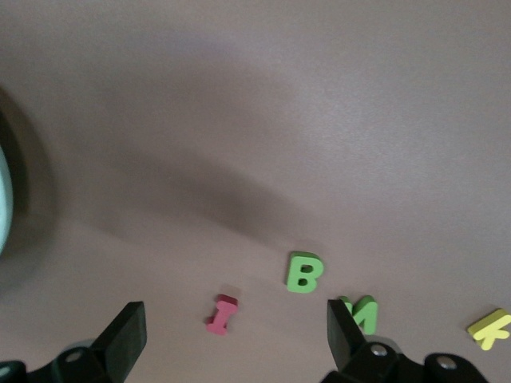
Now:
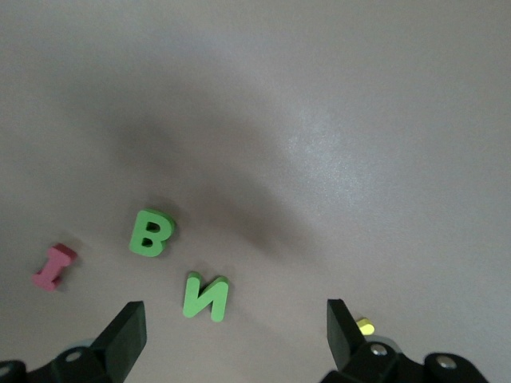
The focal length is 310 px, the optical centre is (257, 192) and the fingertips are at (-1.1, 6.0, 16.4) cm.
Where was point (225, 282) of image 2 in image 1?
[373, 301]
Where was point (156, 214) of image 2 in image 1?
[309, 257]
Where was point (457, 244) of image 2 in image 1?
out of view
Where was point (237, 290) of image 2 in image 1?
[384, 305]
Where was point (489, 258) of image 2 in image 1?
out of view
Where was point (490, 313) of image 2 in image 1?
out of view
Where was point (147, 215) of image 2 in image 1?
[300, 259]
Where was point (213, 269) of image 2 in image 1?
[358, 291]
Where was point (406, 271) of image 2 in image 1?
out of view
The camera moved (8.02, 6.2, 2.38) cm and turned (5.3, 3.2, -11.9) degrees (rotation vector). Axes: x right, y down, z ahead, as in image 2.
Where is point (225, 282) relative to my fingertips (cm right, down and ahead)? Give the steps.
In image 1: (373, 301)
Lens distortion: small
Without the rotation = (373, 301) rotated by (-5.3, -3.2, 11.9) degrees = (330, 353)
Disparity in x = 330 - 225 = 105 px
Pixels from centre = 330 - 257 = 73 px
Depth = (focal length · move right - pixels from centre · move ahead) / disparity = (310 · 8.02 - 73 · 2.38) / 105 = (2486.2 - 173.74) / 105 = 2312.46 / 105 = 22.0 cm
Right of the camera = (x - centre x) · depth / focal length = (225 - 257) · 22.0 / 310 = -2.3 cm
Down from the camera = (y - centre y) · depth / focal length = (282 - 192) · 22.0 / 310 = 6.4 cm
From the fingertips = (right, down, depth) - fingertips = (-2.3, 6.4, 22.0) - (-1.1, 6.0, 16.4) = (-1.2, 0.4, 5.6) cm
Between the fingers? no
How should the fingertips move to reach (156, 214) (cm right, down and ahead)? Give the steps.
In image 1: (309, 257)
Lens distortion: small
Without the rotation = (309, 257) rotated by (-5.3, -3.2, 11.9) degrees = (275, 295)
Disparity in x = 275 - 156 = 119 px
Pixels from centre = 275 - 257 = 18 px
Depth = (focal length · move right - pixels from centre · move ahead) / disparity = (310 · 8.02 - 18 · 2.38) / 119 = (2486.2 - 42.84) / 119 = 2443.36 / 119 = 20.5 cm
Right of the camera = (x - centre x) · depth / focal length = (156 - 257) · 20.5 / 310 = -6.7 cm
Down from the camera = (y - centre y) · depth / focal length = (214 - 192) · 20.5 / 310 = 1.5 cm
From the fingertips = (right, down, depth) - fingertips = (-6.7, 1.5, 20.5) - (-1.1, 6.0, 16.4) = (-5.6, -4.5, 4.1) cm
Between the fingers? no
